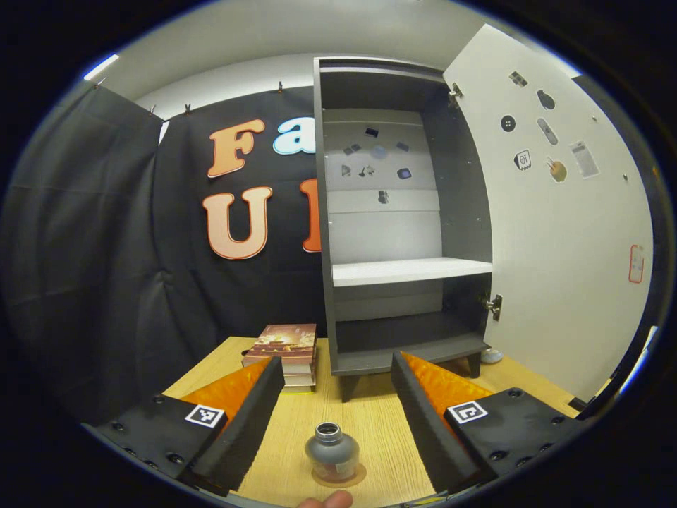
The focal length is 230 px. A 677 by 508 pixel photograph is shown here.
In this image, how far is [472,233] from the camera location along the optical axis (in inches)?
19.89

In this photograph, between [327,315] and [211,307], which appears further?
[211,307]

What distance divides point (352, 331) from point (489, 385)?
0.42 m

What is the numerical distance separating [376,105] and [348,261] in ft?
2.07

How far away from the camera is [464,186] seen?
51.3cm

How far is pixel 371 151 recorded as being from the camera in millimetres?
679

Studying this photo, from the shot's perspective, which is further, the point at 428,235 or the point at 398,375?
the point at 428,235

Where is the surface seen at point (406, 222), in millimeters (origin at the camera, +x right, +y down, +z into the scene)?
(212, -112, 686)

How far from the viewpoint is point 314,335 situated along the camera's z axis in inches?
24.79

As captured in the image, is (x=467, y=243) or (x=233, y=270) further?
(x=233, y=270)

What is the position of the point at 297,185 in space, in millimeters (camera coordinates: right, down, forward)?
(-160, -309, 858)

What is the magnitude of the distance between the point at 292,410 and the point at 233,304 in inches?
24.13

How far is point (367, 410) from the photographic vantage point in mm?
392

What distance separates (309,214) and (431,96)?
2.210 feet

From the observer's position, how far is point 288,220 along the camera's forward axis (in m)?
0.86

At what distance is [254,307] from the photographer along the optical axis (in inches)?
34.50

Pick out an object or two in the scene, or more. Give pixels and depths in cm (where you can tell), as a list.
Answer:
- worktop [369, 417]: 36.7 cm
- coaster [358, 476]

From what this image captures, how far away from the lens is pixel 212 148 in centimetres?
84.2
